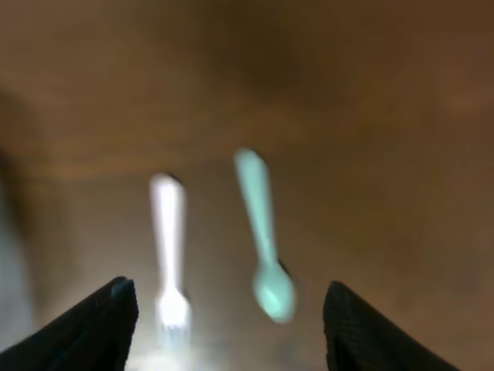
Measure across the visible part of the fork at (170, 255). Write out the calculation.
Physical size ≈ 16.6 cm
Edges: (166, 174), (175, 349)
Size in pixels = √((175 − 166)² + (349 − 174)²) = 175 px
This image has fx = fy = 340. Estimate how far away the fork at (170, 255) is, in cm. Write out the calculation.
Depth = focal length × physical size / size in pixels = 340 × 16.6 / 175 = 32.3 cm
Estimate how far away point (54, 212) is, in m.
0.310
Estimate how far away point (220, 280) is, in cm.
31.9
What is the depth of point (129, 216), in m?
0.315
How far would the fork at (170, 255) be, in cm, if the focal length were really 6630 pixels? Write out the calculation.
Depth = focal length × physical size / size in pixels = 6630 × 16.6 / 175 = 628.9 cm
